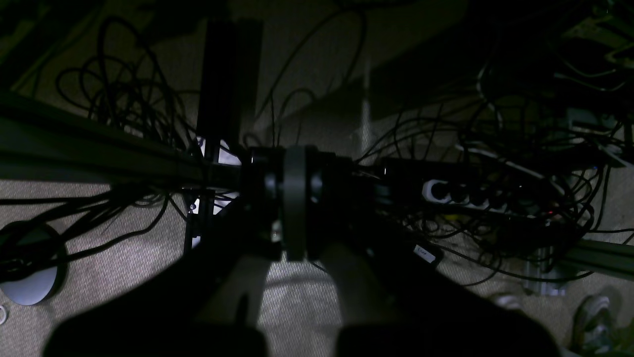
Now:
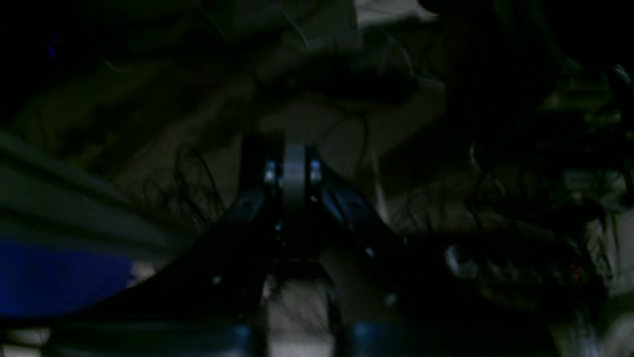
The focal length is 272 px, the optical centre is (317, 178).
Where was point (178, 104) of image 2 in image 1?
out of view
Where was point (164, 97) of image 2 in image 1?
out of view
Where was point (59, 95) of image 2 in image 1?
out of view
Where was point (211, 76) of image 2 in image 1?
out of view
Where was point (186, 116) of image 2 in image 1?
out of view
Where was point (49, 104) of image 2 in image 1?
out of view
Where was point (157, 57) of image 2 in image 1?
out of view
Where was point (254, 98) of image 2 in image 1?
out of view
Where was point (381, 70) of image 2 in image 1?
out of view
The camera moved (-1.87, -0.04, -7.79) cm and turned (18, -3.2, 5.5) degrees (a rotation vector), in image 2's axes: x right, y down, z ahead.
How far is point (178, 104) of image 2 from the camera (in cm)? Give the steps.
Same point in image 1: out of view, so can't triangulate
Depth by eye ≈ 77.0 cm
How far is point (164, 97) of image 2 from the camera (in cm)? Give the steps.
Same point in image 1: out of view, so can't triangulate
Depth by eye ≈ 77.8 cm
